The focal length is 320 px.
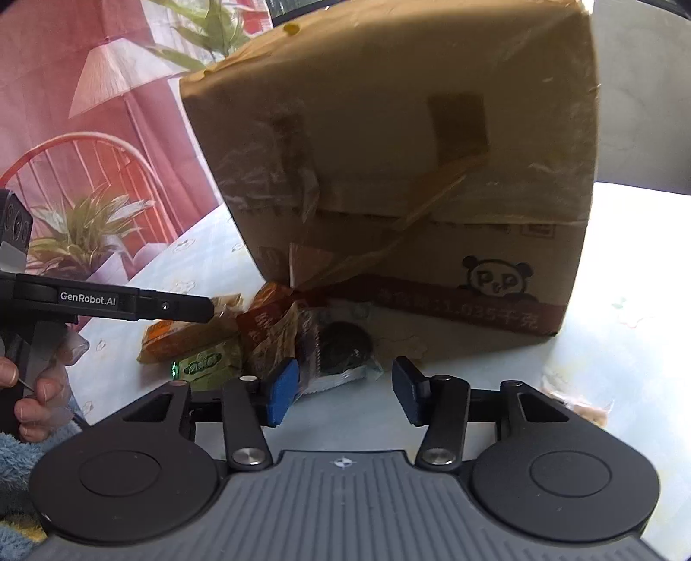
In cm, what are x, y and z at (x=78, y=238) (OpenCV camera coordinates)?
(-45.0, -8.0, 40.3)

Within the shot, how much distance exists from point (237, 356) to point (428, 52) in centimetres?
25.4

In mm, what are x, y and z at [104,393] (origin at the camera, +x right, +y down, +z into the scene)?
(-271, 121, 275)

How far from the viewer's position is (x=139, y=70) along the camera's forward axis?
41.8 cm

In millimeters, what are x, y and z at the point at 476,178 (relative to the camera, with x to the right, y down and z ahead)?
(69, -57, 153)

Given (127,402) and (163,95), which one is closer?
(127,402)

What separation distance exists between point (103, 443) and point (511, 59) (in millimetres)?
190

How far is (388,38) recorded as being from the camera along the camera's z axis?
0.119 meters

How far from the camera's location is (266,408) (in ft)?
0.302

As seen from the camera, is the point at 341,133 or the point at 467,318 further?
the point at 467,318

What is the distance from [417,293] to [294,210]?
4.44 inches

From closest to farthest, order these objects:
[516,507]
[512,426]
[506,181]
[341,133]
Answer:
1. [516,507]
2. [512,426]
3. [506,181]
4. [341,133]

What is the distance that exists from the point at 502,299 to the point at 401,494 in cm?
18.3

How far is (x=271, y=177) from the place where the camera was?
0.229 meters

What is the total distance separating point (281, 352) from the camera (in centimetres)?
20.8

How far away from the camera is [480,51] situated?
0.346 feet

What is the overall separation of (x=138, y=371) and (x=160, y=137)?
46.0 centimetres

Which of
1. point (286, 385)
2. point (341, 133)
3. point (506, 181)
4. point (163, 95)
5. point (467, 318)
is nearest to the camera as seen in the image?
point (286, 385)

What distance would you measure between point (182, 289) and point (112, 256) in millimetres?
219

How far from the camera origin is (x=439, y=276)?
21.6 cm

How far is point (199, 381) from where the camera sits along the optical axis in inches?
9.39

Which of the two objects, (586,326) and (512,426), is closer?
(512,426)

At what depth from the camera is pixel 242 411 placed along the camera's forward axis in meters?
0.075
